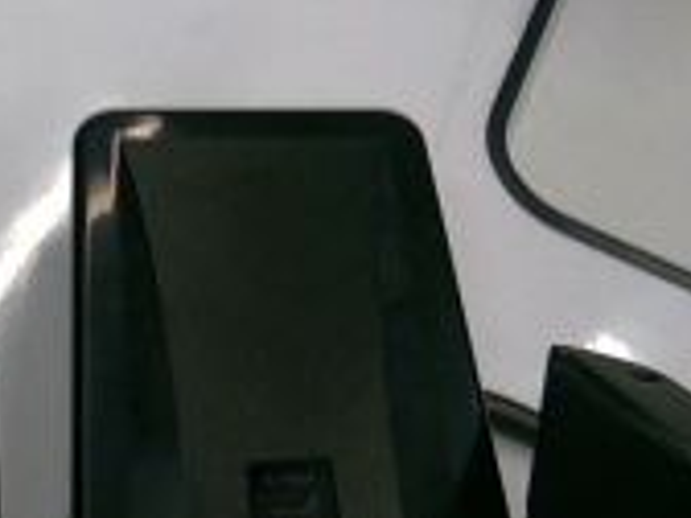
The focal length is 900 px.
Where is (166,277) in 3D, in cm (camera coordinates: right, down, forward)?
(-2.2, 0.2, 10.8)

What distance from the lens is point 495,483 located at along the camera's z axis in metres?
0.10

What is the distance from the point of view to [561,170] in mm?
177

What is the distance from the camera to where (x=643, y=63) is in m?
0.20

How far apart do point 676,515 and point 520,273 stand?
84 mm

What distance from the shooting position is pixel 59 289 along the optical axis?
13.7cm

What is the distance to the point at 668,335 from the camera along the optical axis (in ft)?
0.52

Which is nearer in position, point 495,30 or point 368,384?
point 368,384

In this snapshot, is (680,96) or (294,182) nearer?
(294,182)

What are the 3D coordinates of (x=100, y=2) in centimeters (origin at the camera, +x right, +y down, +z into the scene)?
(-4.7, -4.9, 17.2)

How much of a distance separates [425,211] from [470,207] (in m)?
0.04

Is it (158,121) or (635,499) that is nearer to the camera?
(635,499)

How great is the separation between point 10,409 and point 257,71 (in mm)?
80

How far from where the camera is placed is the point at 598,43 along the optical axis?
20.0 cm

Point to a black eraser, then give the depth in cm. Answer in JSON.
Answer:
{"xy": [281, 474], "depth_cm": 9.8}

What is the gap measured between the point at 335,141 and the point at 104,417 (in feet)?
0.17

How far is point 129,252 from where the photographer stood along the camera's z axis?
109mm

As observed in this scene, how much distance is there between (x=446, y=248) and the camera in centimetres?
12.0
